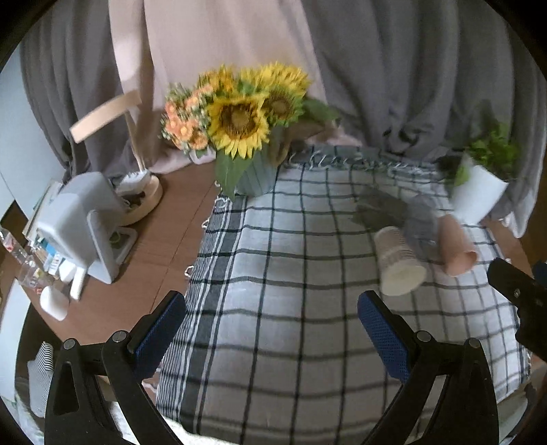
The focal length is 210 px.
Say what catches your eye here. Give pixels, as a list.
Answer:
- paper cup (398,264)

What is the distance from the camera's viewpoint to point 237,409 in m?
0.16
